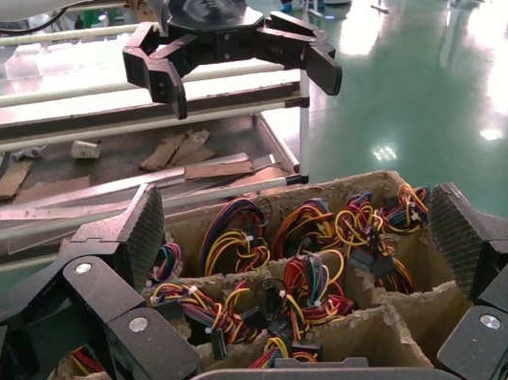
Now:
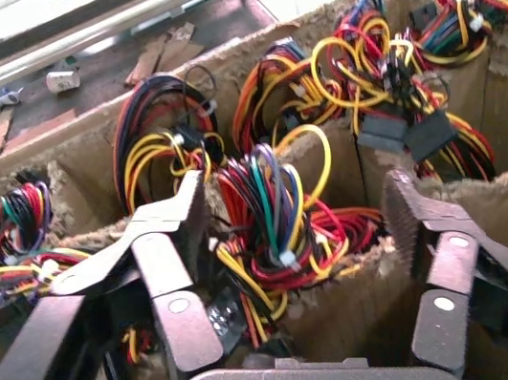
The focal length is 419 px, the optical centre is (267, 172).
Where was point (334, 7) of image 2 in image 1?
[344, 183]
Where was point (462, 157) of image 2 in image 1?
[397, 280]
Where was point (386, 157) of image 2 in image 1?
[360, 273]
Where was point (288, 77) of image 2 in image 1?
[316, 219]
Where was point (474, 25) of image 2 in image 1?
[413, 217]
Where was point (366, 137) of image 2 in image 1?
[352, 260]
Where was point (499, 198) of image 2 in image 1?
[411, 304]
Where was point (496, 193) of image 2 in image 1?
[409, 301]
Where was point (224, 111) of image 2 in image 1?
[269, 226]
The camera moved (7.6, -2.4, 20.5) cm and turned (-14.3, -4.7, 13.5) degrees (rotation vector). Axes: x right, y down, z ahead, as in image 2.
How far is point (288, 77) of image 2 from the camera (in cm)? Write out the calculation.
In image 1: (316, 219)
Lens distortion: small
Without the rotation = (316, 219) rotated by (14.3, 4.7, -13.5) degrees = (349, 97)
Disparity in x = 349 - 288 = 61 px
Pixels from centre = 349 - 267 = 82 px
Depth = (focal length × move right - pixels from centre × move ahead) / disparity = (419 × 7.6 - 82 × 20.5) / 61 = (3184.4 - 1681) / 61 = 1503.4 / 61 = 24.6 cm
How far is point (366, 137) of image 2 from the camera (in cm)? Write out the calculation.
In image 1: (352, 260)
Lens distortion: small
Without the rotation = (352, 260) rotated by (14.3, 4.7, -13.5) degrees = (393, 129)
Disparity in x = 393 - 366 = 27 px
Pixels from centre = 393 - 267 = 126 px
Depth = (focal length × move right - pixels from centre × move ahead) / disparity = (419 × 7.6 - 126 × 20.5) / 27 = (3184.4 - 2583) / 27 = 601.4 / 27 = 22.3 cm
